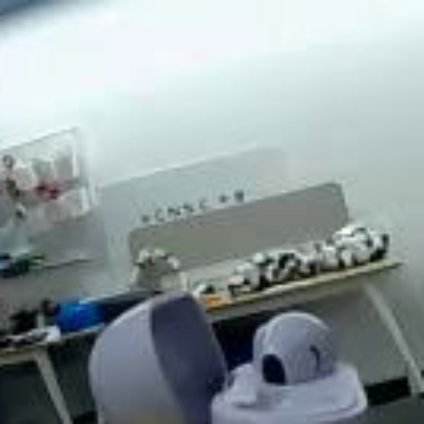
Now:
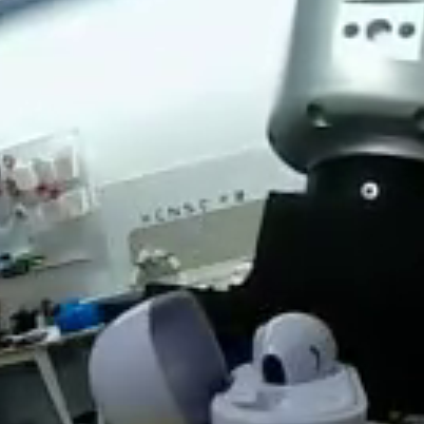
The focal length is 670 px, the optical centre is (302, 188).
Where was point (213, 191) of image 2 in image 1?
[213, 191]
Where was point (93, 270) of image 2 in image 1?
[93, 270]
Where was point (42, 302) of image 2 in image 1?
[42, 302]
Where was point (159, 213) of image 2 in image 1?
[159, 213]
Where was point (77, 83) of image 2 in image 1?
[77, 83]
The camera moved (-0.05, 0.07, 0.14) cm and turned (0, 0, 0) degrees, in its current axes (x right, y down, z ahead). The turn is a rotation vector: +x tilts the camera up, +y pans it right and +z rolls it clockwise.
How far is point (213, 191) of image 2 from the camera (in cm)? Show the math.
Same point in image 1: (213, 191)
Lens distortion: small
Without the rotation = (213, 191) rotated by (0, 0, 0) degrees = (213, 191)
Shift in x = 213 - 213 = 0 px, too small to triangulate
Depth: about 319.7 cm
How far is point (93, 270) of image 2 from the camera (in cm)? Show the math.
Same point in image 1: (93, 270)
Lens distortion: too large to triangulate
Depth: about 322.3 cm
